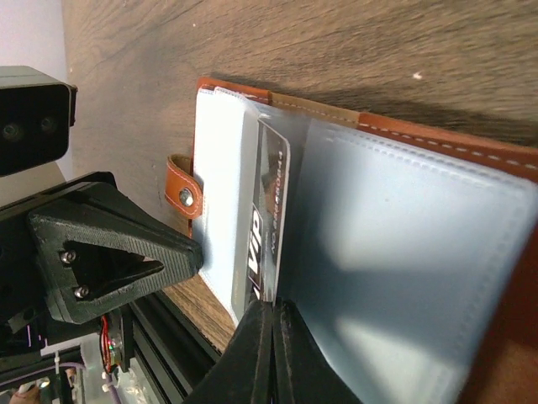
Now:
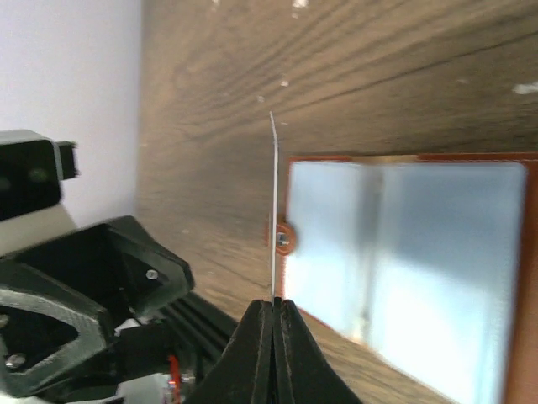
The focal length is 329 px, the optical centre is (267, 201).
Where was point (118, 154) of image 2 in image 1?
hidden
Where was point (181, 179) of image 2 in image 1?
[102, 112]
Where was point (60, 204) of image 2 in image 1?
moved
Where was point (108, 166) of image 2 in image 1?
hidden
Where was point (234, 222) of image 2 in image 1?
[149, 167]
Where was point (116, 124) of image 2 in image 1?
[35, 41]
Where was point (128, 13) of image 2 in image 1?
out of view
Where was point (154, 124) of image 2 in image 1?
[77, 42]
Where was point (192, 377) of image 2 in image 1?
[121, 342]
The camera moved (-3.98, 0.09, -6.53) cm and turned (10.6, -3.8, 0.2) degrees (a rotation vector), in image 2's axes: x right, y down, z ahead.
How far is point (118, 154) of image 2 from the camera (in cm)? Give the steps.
In image 1: hidden, so can't triangulate
Depth by eye ≈ 67.9 cm
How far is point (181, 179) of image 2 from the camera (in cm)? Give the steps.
In image 1: (102, 112)
Lens distortion: small
Corrected for the turn = (102, 112) rotated by (-10.6, 3.8, -0.2) degrees = (133, 177)
Parallax in x = 133 − 181 = -48 px
Pixels from centre = 133 − 267 = -134 px
Depth = (focal length × move right − pixels from centre × move ahead) / parallax = (329 × (-3.98) − (-134) × (-6.53)) / (-48) = (-1309.42 − 875.02) / (-48) = -2184.44 / (-48) = 45.5 cm
